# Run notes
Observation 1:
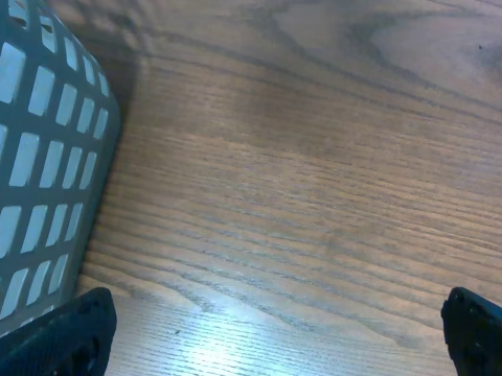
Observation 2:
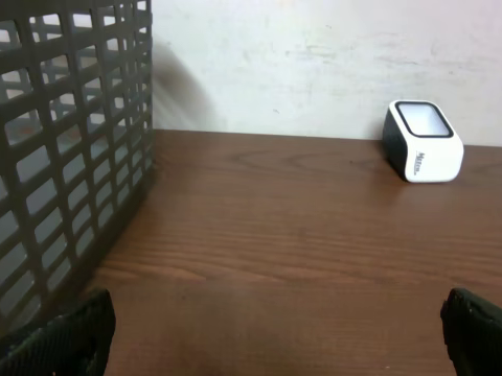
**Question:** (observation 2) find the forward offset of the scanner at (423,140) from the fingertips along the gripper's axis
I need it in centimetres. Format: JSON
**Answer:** {"estimate_cm": 38.0}

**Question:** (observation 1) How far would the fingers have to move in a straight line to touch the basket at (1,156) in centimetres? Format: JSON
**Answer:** {"estimate_cm": 14.1}

